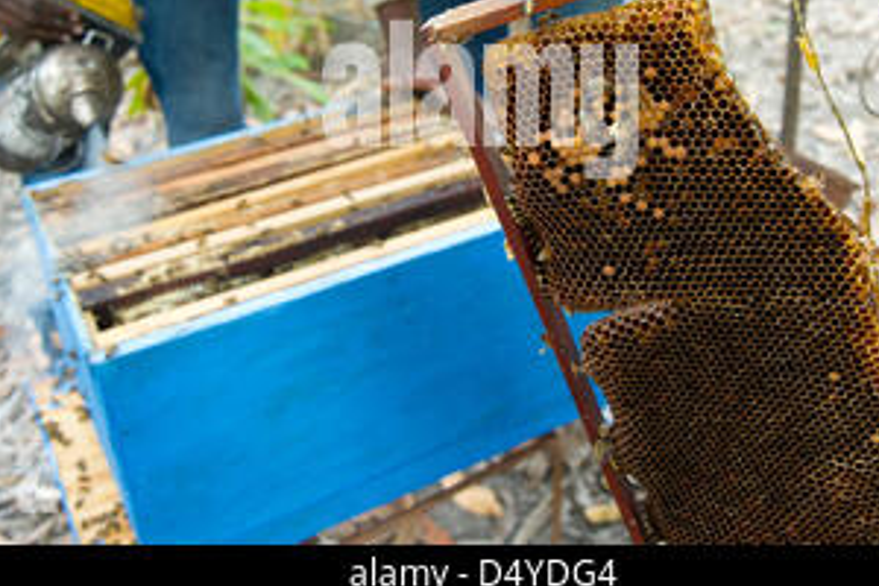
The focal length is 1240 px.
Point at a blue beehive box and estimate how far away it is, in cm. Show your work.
Location: (297, 355)
Edges: (57, 326), (561, 379)
Apparent size = √((561 - 57)² + (379 - 326)²) = 507 px
Real size ≈ 45.4 cm
Depth = focal length × real size / apparent size = 1240 × 45.4 / 507 = 111.0 cm
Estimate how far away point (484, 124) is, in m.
0.79
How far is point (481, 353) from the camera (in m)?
1.19
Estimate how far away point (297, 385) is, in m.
1.09
